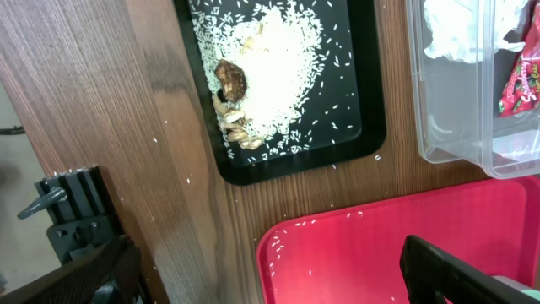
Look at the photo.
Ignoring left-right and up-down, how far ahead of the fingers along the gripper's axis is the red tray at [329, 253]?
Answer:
209 mm.
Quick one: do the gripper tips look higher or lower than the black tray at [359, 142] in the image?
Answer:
Lower.
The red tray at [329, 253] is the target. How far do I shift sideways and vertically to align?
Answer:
82 mm to the right and 221 mm down.
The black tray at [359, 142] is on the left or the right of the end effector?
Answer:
Right.
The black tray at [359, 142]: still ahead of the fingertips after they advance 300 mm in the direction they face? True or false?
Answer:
False.
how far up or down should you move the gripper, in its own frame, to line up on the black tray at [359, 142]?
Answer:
65 mm down.
